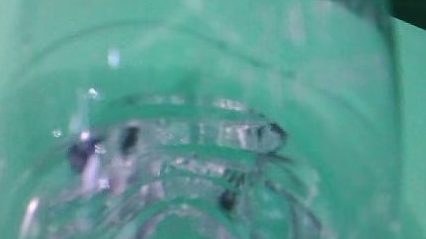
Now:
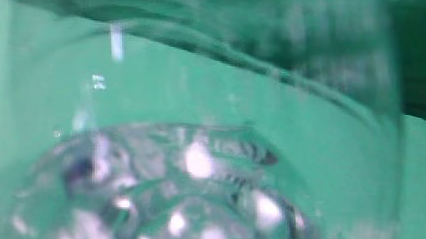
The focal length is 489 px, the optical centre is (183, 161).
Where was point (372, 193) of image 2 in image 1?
[423, 139]
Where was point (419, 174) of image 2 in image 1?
out of view
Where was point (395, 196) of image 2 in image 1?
out of view
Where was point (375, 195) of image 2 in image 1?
out of view
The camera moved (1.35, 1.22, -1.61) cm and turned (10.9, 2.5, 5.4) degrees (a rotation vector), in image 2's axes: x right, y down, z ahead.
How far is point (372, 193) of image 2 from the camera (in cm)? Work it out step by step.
In image 1: (423, 139)
Lens distortion: small
Without the rotation = (423, 139) rotated by (-10.9, -2.5, -5.4) degrees = (399, 211)
Disparity in x = 399 - 372 = 27 px
Pixels from centre = 399 - 183 = 216 px
Depth = (focal length × move right - pixels from centre × move ahead) / disparity = (489 × 1.35 - 216 × (-1.61)) / 27 = (660.15 - (-347.76)) / 27 = 1007.91 / 27 = 37.3 cm
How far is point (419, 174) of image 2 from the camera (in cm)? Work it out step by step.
In image 1: out of view, so can't triangulate
Depth ≈ 40.9 cm
